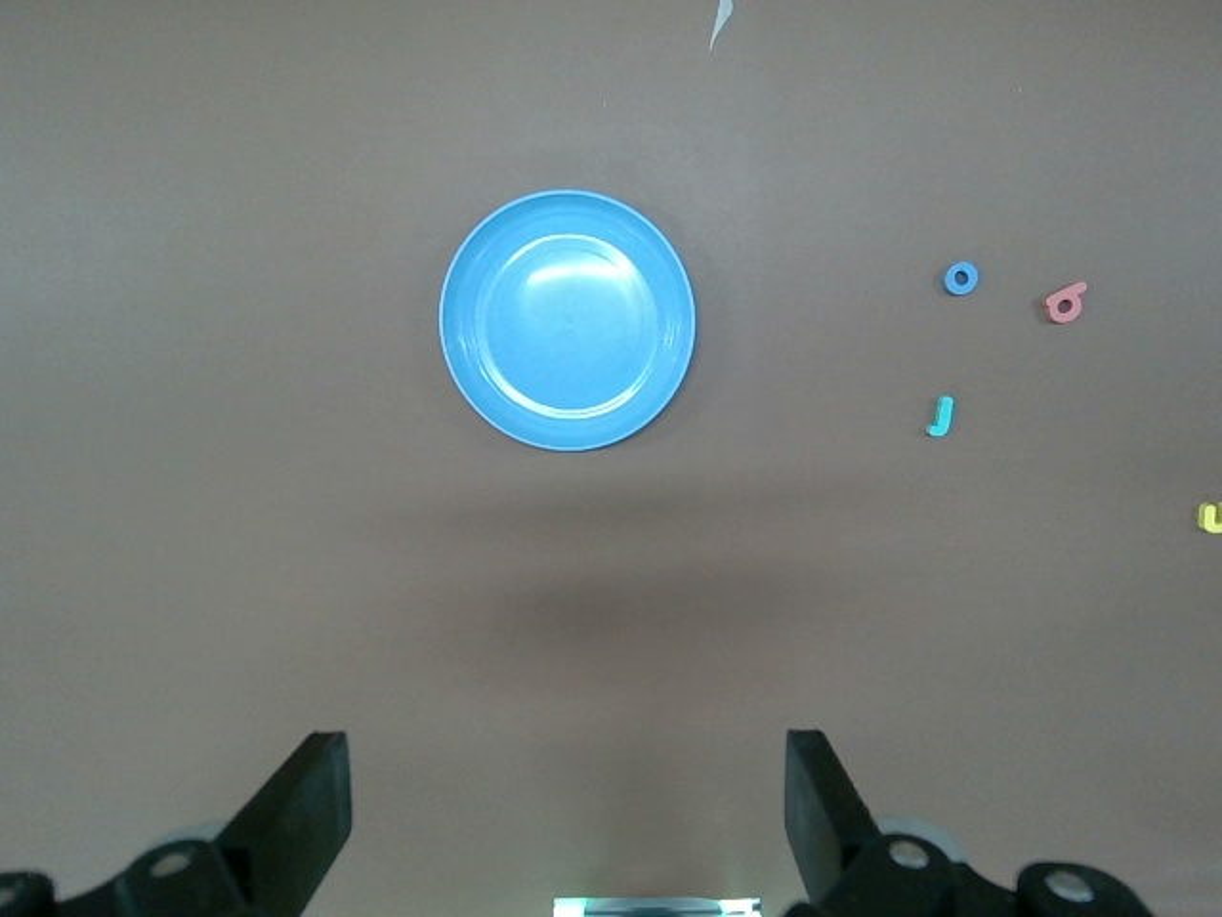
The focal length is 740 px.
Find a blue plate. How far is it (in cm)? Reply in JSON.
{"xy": [566, 295], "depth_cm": 58.2}
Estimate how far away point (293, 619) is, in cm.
64.6
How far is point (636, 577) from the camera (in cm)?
62.8
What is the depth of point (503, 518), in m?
0.623
